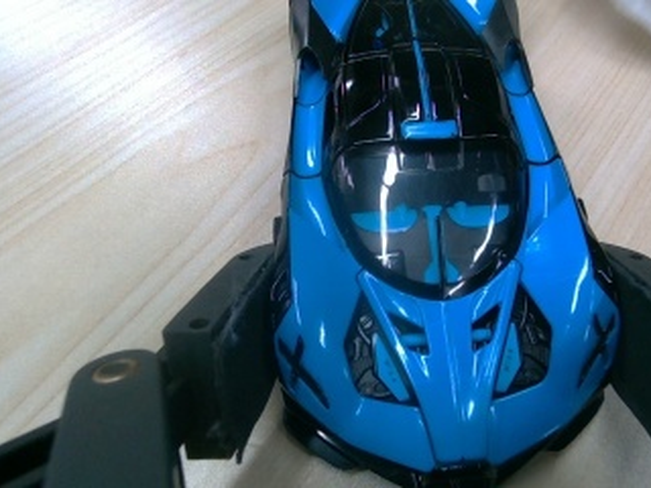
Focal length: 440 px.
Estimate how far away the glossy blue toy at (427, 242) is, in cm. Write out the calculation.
Physical size: about 5.8 cm
Opposite edges: (277, 242), (597, 242)
Apparent size = 597 - 277 = 320 px
Distance from the camera = focal length * physical size / apparent size = 440 * 5.8 / 320 = 8.0 cm
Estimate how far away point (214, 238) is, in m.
0.118
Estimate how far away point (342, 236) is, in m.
0.082
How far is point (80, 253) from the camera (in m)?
0.116
